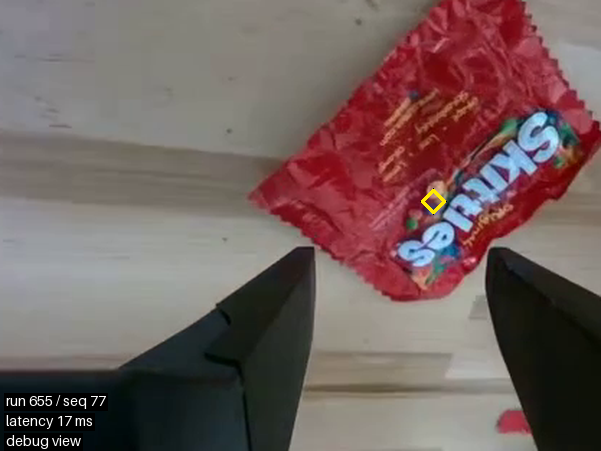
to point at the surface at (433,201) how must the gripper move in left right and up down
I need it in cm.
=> 0.7 cm to the right, 0.7 cm up
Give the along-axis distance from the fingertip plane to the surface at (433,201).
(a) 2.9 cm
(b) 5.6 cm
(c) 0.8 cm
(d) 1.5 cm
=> (a) 2.9 cm
